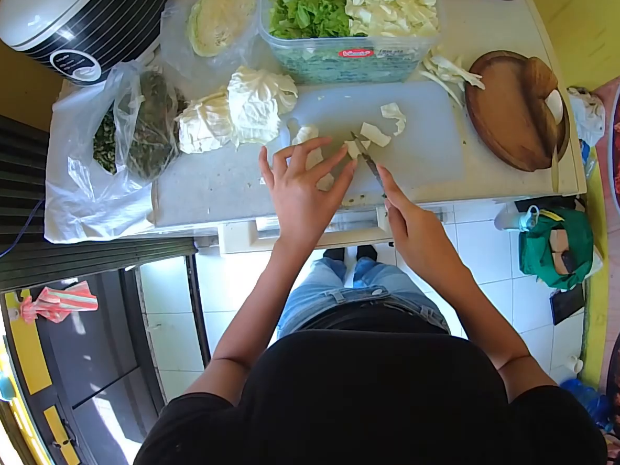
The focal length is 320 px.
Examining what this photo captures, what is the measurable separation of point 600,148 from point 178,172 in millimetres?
1782

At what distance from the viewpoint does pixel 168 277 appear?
4.472ft

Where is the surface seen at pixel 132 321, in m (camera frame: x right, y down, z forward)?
(-0.803, 0.398, 1.251)

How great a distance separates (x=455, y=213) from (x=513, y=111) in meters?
0.988

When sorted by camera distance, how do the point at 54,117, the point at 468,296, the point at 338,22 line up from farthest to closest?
the point at 54,117
the point at 468,296
the point at 338,22

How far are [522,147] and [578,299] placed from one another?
1.499 meters

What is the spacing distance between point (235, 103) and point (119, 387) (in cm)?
176.9

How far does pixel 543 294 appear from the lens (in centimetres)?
126.1

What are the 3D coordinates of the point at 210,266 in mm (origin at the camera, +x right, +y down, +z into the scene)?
(-444, 149, 1386)

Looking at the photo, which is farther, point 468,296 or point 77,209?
point 77,209

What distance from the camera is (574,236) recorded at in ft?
3.380

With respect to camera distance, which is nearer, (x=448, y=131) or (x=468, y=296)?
(x=468, y=296)

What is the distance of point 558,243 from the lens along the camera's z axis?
1057 mm

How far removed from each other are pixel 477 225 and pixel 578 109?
0.732 m

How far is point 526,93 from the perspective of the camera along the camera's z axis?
37.4cm

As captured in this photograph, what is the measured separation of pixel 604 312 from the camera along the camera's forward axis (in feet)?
3.660

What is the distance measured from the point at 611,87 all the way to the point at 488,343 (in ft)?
4.956

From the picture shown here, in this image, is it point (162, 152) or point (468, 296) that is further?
point (162, 152)

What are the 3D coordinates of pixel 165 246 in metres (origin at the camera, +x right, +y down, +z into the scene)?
(-0.509, 0.050, 1.056)

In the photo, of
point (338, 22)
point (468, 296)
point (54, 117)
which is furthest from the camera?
point (54, 117)

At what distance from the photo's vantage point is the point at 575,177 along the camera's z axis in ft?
1.292

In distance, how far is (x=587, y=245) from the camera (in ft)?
3.310

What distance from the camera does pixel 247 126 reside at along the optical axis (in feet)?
1.281
